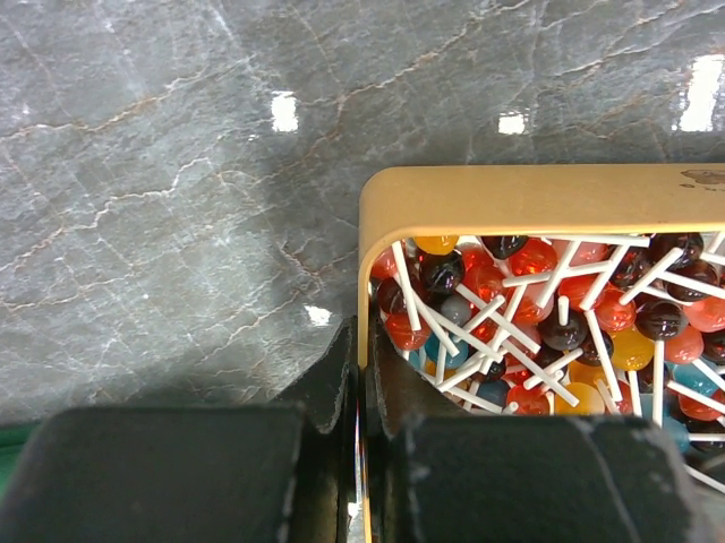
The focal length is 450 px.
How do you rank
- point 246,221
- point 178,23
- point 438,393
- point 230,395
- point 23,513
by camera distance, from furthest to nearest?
point 230,395
point 246,221
point 178,23
point 438,393
point 23,513

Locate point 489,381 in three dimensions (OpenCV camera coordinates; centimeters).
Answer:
(4.2, 3.8, 15.3)

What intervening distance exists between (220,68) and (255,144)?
0.021m

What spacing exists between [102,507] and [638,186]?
0.432 feet

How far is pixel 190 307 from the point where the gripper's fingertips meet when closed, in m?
0.059

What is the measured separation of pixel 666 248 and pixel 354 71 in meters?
0.104

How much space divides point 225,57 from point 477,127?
7.2 cm

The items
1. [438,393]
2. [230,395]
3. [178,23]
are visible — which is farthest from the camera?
[230,395]

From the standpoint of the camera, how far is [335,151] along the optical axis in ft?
0.427

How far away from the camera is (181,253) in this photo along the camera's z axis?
14.2cm

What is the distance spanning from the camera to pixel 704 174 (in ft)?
0.410

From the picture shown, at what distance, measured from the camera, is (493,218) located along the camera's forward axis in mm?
99

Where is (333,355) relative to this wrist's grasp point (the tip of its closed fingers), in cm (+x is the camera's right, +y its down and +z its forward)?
(-0.7, 0.1, -4.3)

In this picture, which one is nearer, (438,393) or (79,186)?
(438,393)

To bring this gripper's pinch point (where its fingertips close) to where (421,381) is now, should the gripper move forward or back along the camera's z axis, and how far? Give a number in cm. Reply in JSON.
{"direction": "back", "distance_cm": 5.8}

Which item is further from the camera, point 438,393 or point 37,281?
point 37,281

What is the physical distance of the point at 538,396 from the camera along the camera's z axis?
152mm

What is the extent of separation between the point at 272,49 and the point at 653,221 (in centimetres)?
10.3

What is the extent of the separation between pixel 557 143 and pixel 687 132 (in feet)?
0.130

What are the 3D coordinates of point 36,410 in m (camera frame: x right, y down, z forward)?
(-0.127, 0.052, 0.167)

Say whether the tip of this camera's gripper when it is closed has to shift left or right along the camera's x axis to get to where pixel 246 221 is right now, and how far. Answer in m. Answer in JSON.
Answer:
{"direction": "left", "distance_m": 0.037}

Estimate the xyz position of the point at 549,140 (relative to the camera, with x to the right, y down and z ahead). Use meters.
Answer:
(0.054, -0.040, 0.132)

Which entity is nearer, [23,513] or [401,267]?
[23,513]

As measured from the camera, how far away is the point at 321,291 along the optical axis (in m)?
0.151

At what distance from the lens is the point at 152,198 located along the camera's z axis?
134 millimetres

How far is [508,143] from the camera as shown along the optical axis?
132 millimetres

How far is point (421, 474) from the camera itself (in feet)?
0.102
